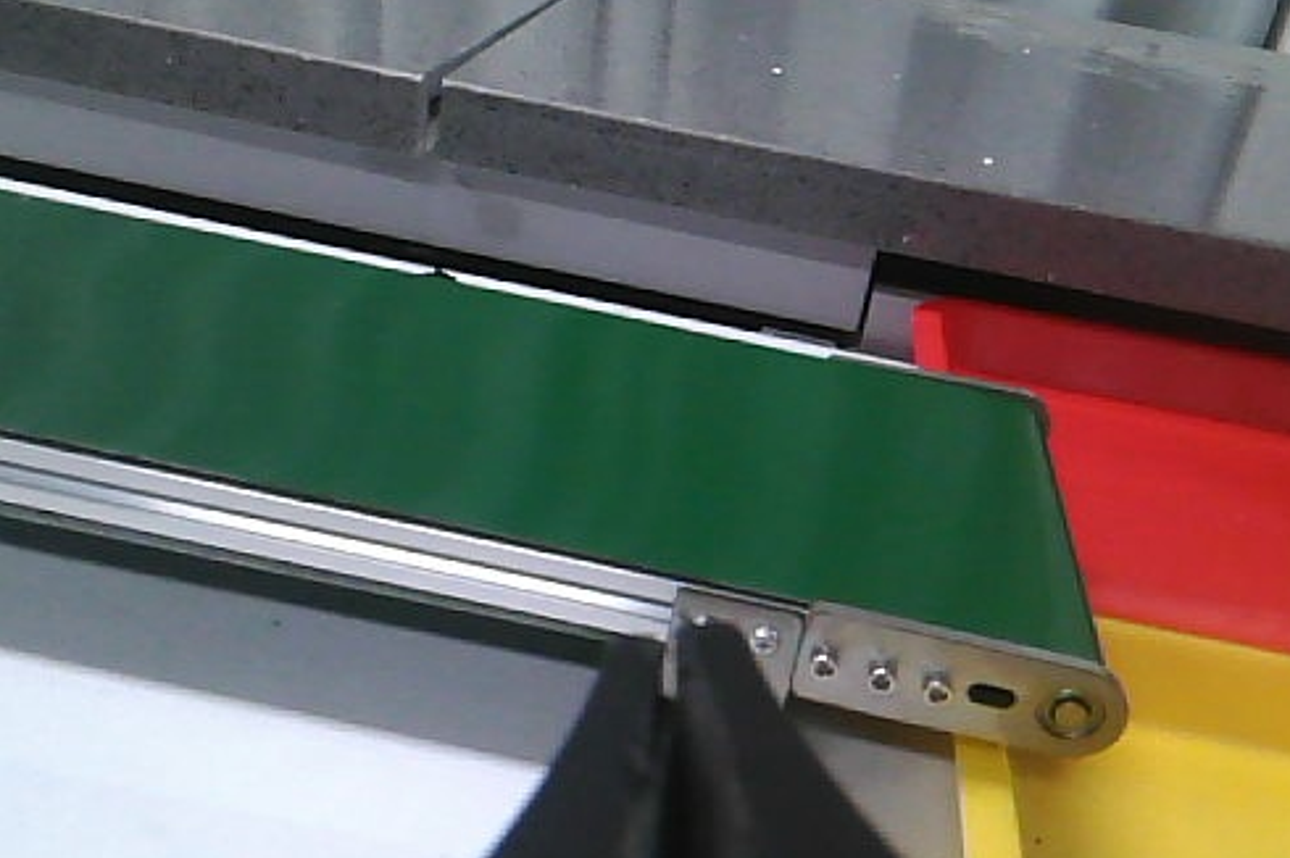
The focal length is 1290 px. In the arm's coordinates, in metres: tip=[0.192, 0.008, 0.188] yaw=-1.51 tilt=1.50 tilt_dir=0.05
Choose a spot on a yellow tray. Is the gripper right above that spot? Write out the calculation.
Yellow tray: pixel (1264, 856)
Going straight down, the gripper lands: below the picture
Error right in the picture ≈ 0.190 m
Error up in the picture ≈ 0.184 m
Picture right, in the arm's axes = (cos(yaw), sin(yaw)) = (cos(-1.51), sin(-1.51)) = (0.061, -0.998)
Picture up, in the arm's axes = (-sin(yaw), cos(yaw)) = (0.998, 0.061)
Move = error right · picture right + error up · picture up = 0.190 · (0.061, -0.998) + 0.184 · (0.998, 0.061) = (0.195, -0.178) m
Target = tip + move = (0.192, 0.008) + (0.195, -0.178) = (0.387, -0.170) m
Distance to move = √(0.195² + (-0.178)²) = 0.264 m
Lined up (within 0.02 m)? 0.264 ≥ 0.02, so no
